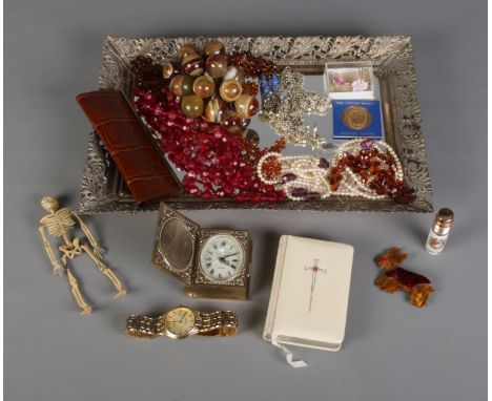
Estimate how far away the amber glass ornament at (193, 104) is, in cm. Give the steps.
Edges: (192, 94), (192, 118)
Real span ≈ 3.0 cm
Apparent span = 118 - 94 = 24 px
Focal length ≈ 510 px
Depth = focal length × real span / apparent span = 510 × 3.0 / 24 = 63.8 cm
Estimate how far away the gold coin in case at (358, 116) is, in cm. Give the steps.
Edges: (341, 117), (371, 117)
Real span ≈ 3.9 cm
Apparent span = 371 - 341 = 30 px
Depth = focal length × real span / apparent span = 510 × 3.9 / 30 = 66.3 cm
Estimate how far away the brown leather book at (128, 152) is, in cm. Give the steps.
Edges: (97, 90), (161, 199)
Real span ≈ 15.2 cm
Apparent span = √((161 - 97)² + (199 - 90)²) = 126 px
Depth = focal length × real span / apparent span = 510 × 15.2 / 126 = 61.5 cm
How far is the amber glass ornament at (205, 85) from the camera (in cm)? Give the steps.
Edges: (204, 75), (204, 98)
Real span ≈ 2.9 cm
Apparent span = 98 - 75 = 23 px
Depth = focal length × real span / apparent span = 510 × 2.9 / 23 = 64.3 cm
